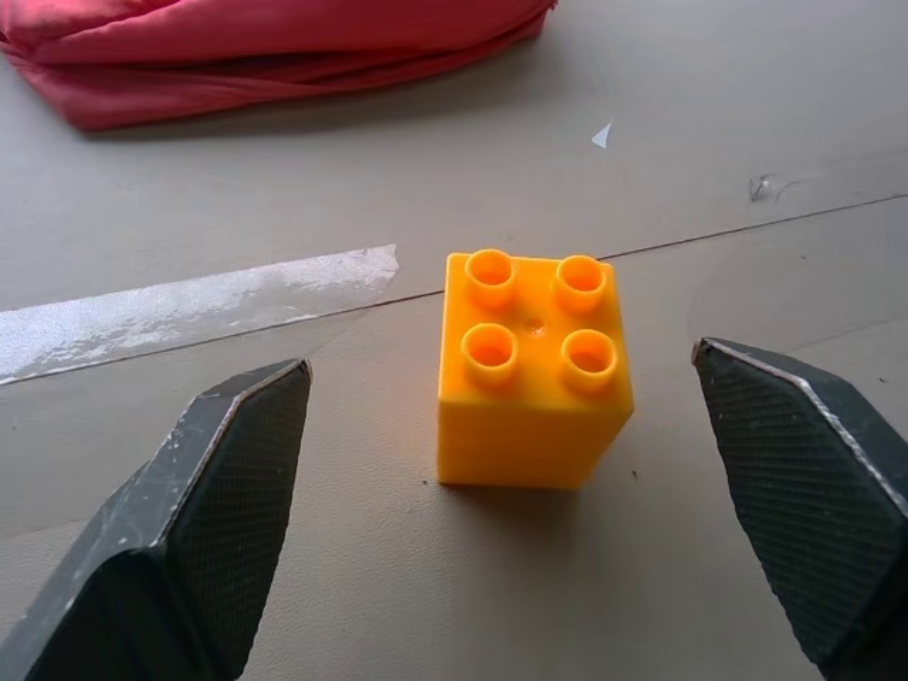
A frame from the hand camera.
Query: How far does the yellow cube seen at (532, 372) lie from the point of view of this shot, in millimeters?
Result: 91 mm.
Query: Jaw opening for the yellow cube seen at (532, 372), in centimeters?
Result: 3.2 cm.
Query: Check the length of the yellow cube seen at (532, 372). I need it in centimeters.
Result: 4.6 cm.
